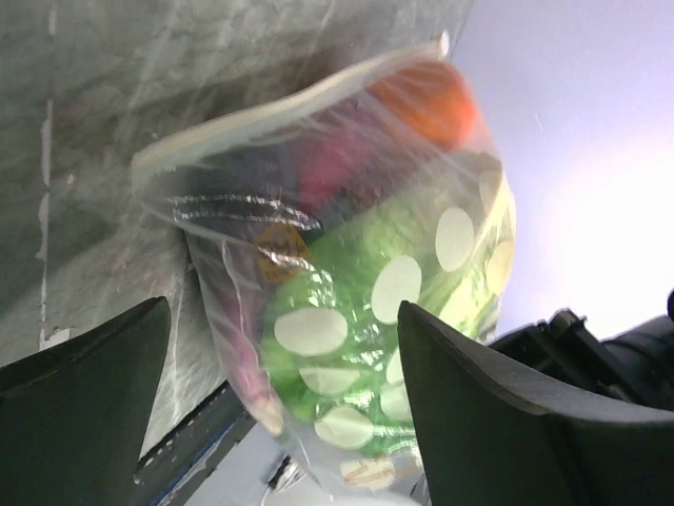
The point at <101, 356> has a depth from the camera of 94 mm.
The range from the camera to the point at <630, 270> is 651 mm.
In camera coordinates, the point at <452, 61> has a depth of 640 mm.
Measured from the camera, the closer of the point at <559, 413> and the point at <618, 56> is the point at <559, 413>.
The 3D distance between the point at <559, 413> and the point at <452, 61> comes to 656 mm.
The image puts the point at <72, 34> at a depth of 114 mm.
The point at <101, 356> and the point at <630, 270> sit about 717 mm from each other.
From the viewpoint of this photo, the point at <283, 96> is 237 mm away.
